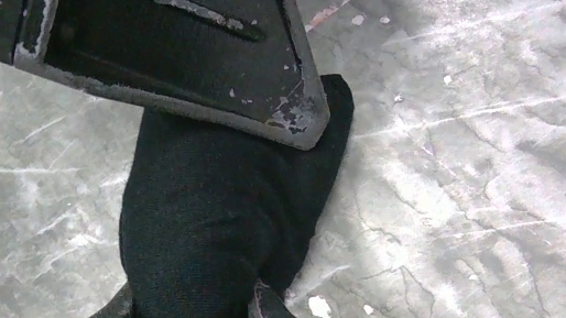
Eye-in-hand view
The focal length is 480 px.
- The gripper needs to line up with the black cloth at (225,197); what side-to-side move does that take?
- 0.6 cm right.
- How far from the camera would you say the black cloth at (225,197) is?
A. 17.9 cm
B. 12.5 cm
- B.
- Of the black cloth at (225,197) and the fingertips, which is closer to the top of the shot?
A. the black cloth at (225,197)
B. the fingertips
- A.
